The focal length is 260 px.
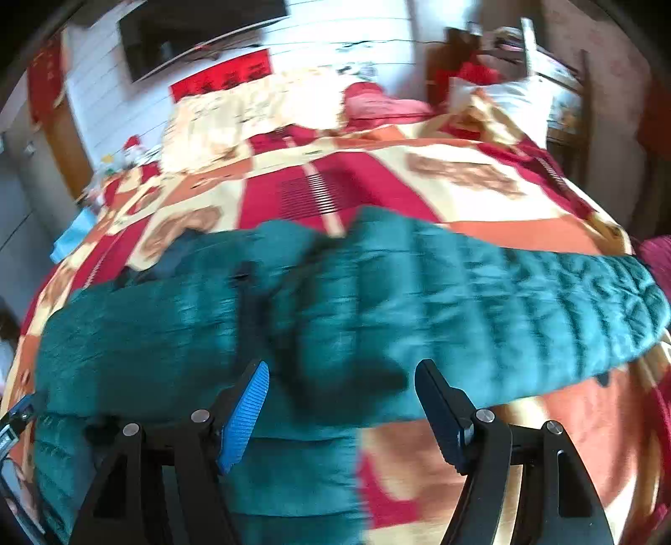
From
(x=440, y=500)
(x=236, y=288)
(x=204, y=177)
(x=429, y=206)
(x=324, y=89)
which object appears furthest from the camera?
(x=324, y=89)

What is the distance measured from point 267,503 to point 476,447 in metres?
0.119

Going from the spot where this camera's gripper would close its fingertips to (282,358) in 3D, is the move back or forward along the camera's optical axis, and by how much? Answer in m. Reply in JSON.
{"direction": "forward", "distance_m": 0.034}

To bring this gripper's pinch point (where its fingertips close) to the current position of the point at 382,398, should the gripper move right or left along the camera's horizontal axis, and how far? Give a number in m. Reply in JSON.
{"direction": "right", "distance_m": 0.023}

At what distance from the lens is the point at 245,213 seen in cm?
37.9

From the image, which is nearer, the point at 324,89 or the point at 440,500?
the point at 440,500

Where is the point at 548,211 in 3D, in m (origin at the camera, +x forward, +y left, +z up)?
(0.292, -0.334, 0.138)

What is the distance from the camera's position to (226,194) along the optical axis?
45.1 centimetres

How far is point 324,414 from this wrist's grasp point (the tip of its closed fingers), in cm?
3.4

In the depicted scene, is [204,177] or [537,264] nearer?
[537,264]

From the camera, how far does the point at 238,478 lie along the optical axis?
4.70 inches

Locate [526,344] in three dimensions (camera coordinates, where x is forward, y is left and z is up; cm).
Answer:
(14.1, -12.9, -3.2)

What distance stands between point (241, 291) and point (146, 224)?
1.620ft

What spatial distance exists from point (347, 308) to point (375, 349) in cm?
3.1

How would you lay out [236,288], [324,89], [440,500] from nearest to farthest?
[440,500], [236,288], [324,89]

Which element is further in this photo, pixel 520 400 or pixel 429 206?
pixel 429 206

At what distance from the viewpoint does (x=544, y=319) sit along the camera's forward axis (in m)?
0.154

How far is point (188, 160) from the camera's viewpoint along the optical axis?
0.761 metres

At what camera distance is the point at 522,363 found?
134mm

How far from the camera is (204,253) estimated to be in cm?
26.0

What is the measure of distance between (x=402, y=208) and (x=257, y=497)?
32.3 centimetres

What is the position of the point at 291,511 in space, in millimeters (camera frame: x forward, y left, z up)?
(105, 26, -119)

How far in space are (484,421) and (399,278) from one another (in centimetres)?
11.4

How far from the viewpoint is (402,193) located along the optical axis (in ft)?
1.092

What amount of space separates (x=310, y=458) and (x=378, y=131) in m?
0.794

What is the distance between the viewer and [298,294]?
0.585 ft

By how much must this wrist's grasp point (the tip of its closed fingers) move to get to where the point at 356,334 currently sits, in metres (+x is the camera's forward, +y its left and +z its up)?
(0.019, -0.010, 0.015)
